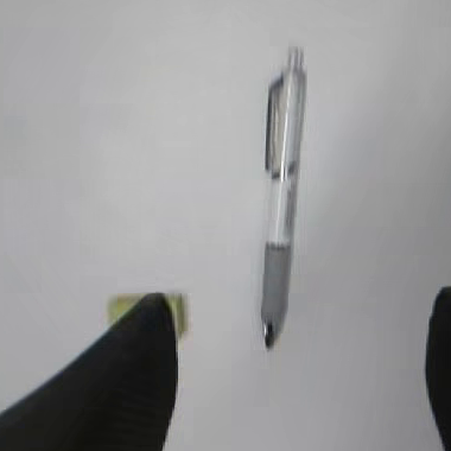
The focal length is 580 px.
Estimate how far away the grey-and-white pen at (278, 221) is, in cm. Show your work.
Actual size ≈ 14.1 cm
Edge pixels: (271, 347), (290, 48)
Size in pixels = √((290 - 271)² + (347 - 48)²) = 300 px
Depth = focal length × actual size / size in pixels = 580 × 14.1 / 300 = 27.3 cm
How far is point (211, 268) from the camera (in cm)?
27.9
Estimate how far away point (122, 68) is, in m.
0.260
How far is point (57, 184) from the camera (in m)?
0.270
